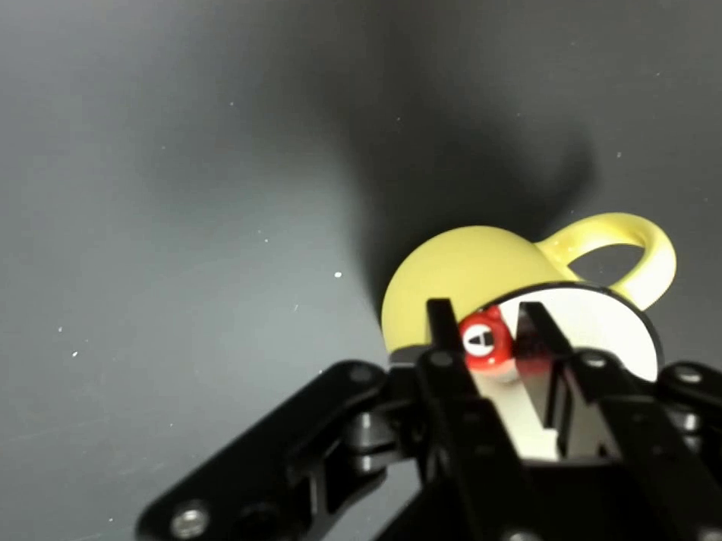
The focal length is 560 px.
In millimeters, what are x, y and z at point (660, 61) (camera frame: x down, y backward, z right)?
(-95, -247, 136)

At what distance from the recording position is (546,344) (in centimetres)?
13.8

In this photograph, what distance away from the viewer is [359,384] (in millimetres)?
115

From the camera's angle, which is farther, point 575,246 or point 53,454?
point 53,454

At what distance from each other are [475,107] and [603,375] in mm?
155

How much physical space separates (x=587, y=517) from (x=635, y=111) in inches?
8.88

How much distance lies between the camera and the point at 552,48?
23.7cm

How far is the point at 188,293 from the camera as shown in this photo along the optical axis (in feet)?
0.824

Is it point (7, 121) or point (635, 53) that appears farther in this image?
point (635, 53)

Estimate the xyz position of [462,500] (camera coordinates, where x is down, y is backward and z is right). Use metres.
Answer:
(0.032, -0.076, 0.014)

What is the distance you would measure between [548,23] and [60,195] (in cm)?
21.3

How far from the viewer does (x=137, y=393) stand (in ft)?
0.869

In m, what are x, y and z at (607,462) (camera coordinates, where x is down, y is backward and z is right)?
(0.033, -0.094, 0.043)

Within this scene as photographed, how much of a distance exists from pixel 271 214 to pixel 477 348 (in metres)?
0.121

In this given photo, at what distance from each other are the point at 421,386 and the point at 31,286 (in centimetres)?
19.4

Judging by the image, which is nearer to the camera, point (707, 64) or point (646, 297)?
point (646, 297)

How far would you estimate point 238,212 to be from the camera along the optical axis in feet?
0.792

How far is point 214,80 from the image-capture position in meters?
0.221

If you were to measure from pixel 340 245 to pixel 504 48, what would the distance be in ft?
0.362

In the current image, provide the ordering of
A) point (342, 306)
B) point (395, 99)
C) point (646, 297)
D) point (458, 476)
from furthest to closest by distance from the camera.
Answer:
point (342, 306), point (395, 99), point (646, 297), point (458, 476)

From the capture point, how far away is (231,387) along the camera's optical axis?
0.892 feet

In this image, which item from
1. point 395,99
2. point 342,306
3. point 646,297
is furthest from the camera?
point 342,306

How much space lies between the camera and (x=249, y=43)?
218 mm
